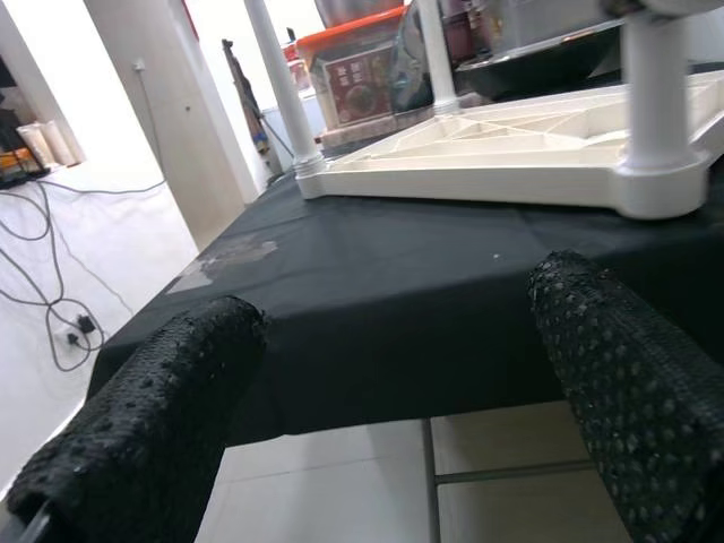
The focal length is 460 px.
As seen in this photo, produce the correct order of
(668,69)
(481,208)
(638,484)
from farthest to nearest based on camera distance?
1. (481,208)
2. (668,69)
3. (638,484)

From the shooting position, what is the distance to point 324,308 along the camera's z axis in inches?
14.01

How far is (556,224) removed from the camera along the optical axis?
37.2 cm

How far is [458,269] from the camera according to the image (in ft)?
1.142

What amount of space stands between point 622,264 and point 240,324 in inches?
11.25

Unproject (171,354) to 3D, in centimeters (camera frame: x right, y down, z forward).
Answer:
(-3.0, 1.3, 7.0)

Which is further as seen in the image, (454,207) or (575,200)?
(454,207)

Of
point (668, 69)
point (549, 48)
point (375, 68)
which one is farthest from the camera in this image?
point (375, 68)

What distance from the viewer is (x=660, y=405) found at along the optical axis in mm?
62

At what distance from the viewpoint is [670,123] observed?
302 mm

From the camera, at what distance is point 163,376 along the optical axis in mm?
66

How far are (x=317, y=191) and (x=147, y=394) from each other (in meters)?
0.630

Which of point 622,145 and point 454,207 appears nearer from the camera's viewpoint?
point 622,145

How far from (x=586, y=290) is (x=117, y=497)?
7.9 centimetres

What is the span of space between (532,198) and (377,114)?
3.628ft

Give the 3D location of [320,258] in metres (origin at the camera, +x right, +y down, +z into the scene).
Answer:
(-0.043, -0.009, 0.453)

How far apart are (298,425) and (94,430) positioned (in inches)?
12.61

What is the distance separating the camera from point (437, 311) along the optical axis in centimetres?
33.1

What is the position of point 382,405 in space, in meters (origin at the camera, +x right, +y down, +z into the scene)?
(0.014, 0.105, 0.348)

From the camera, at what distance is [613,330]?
72 millimetres

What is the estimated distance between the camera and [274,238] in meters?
0.569

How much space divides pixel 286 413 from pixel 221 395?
303 millimetres

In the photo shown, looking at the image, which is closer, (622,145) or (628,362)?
(628,362)
